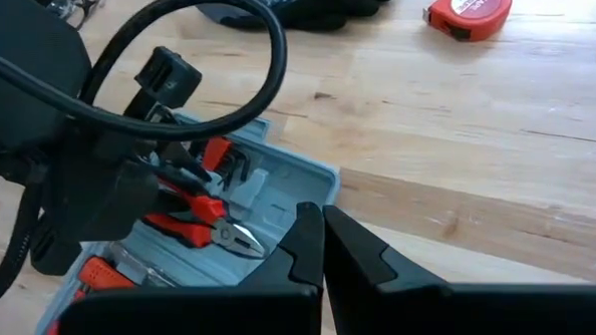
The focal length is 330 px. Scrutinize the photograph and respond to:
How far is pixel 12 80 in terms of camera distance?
0.120 m

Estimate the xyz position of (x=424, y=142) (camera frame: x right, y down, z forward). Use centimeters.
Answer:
(11.1, -2.1, 28.6)

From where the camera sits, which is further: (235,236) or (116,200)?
(235,236)

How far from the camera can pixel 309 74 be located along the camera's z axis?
0.345 m

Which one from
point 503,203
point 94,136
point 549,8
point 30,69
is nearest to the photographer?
point 30,69

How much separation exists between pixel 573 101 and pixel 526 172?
0.240ft

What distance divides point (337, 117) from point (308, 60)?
80mm

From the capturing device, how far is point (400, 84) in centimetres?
31.2

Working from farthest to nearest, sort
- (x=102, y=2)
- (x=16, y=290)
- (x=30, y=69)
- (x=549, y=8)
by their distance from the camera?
(x=102, y=2) → (x=16, y=290) → (x=549, y=8) → (x=30, y=69)

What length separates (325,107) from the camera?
1.068 ft

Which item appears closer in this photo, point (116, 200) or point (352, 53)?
point (116, 200)

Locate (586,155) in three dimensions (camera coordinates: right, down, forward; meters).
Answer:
(0.220, -0.009, 0.248)

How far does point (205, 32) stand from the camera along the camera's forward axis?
41.3 centimetres

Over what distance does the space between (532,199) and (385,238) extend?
11.3 centimetres

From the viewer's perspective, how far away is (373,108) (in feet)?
1.020

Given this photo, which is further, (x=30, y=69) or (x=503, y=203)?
(x=503, y=203)

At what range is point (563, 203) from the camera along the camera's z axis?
24.1 cm

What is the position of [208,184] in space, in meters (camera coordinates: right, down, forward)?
(-0.079, 0.015, 0.287)

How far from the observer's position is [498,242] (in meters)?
0.243

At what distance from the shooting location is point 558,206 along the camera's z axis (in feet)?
0.791

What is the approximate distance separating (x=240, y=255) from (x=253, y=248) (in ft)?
0.045

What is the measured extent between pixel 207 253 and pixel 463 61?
294 mm

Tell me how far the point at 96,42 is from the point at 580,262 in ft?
1.972
